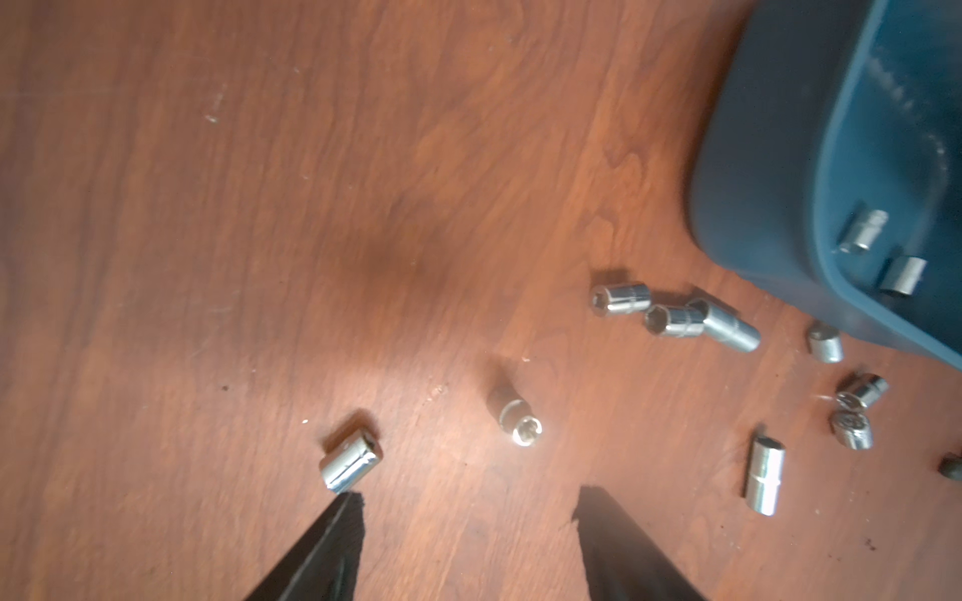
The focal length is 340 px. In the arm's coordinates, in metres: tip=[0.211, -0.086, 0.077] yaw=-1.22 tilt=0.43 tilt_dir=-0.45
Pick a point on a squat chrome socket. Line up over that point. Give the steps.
Squat chrome socket: at (623, 299)
Where the gripper would land: (429, 392)
Gap right in the image ~ 0.094 m
Gap up in the image ~ 0.040 m
Image right, in the arm's axes = (cos(yaw), sin(yaw)) = (cos(-1.22), sin(-1.22)) = (0.344, -0.939)
Image up, in the arm's axes = (-sin(yaw), cos(yaw)) = (0.939, 0.344)
Move = gap right * image right + gap up * image up = 0.094 * (0.344, -0.939) + 0.040 * (0.939, 0.344) = (0.070, -0.075) m
Target = tip + move = (0.211, -0.086) + (0.070, -0.075) = (0.281, -0.161) m
Length of the move = sqrt(0.070**2 + (-0.075)**2) = 0.103 m
Already lined up (within 0.02 m)? 0.103 >= 0.02, so no
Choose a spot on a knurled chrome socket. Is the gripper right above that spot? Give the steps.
Knurled chrome socket: at (850, 424)
Where the gripper would land: (429, 392)
Gap right in the image ~ 0.320 m
Gap up in the image ~ -0.062 m
Image right, in the arm's axes = (cos(yaw), sin(yaw)) = (cos(-1.22), sin(-1.22)) = (0.344, -0.939)
Image up, in the arm's axes = (-sin(yaw), cos(yaw)) = (0.939, 0.344)
Move = gap right * image right + gap up * image up = 0.320 * (0.344, -0.939) + (-0.062) * (0.939, 0.344) = (0.052, -0.322) m
Target = tip + move = (0.211, -0.086) + (0.052, -0.322) = (0.263, -0.408) m
Length of the move = sqrt(0.052**2 + (-0.322)**2) = 0.326 m
Lined up (within 0.02 m)? 0.326 >= 0.02, so no
